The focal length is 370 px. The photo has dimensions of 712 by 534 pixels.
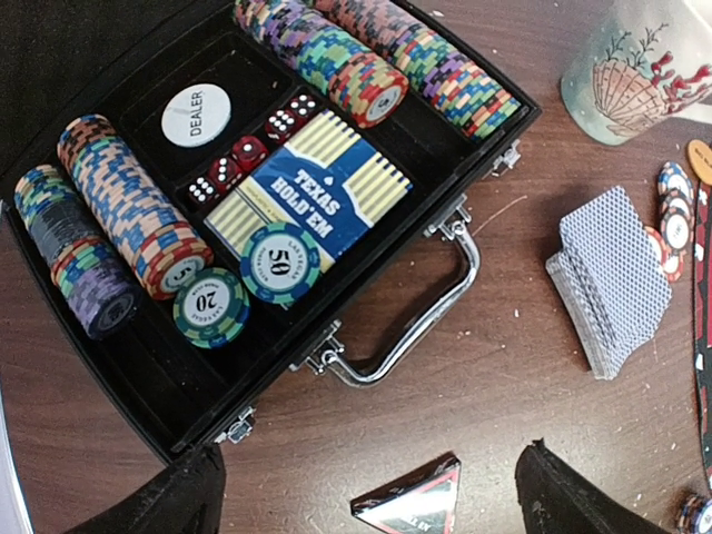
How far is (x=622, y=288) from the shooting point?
19.8 centimetres

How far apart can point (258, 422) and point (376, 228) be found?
0.124 m

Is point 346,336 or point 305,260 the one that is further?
point 346,336

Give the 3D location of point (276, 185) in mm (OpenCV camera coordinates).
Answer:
(-46, -47, 184)

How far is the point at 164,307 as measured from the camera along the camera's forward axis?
173 millimetres

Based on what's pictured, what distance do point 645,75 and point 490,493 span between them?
273 mm

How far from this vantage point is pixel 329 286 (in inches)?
7.02

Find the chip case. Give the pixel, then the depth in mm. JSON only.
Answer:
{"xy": [323, 320], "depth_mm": 171}

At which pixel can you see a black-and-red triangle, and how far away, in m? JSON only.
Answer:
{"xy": [414, 506], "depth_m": 0.184}

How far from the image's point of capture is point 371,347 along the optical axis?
0.204m

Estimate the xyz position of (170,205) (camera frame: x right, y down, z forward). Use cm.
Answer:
(-10.1, -3.8, 17.3)

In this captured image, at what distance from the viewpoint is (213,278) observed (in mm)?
180

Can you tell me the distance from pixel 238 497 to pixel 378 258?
0.524 feet

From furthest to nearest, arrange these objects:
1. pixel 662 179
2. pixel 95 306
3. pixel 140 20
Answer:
1. pixel 662 179
2. pixel 140 20
3. pixel 95 306

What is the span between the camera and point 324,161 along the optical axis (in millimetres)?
187

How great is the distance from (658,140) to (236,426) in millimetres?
387

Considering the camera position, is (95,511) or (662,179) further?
(662,179)

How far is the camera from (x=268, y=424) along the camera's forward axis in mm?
193

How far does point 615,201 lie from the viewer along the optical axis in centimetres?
20.3
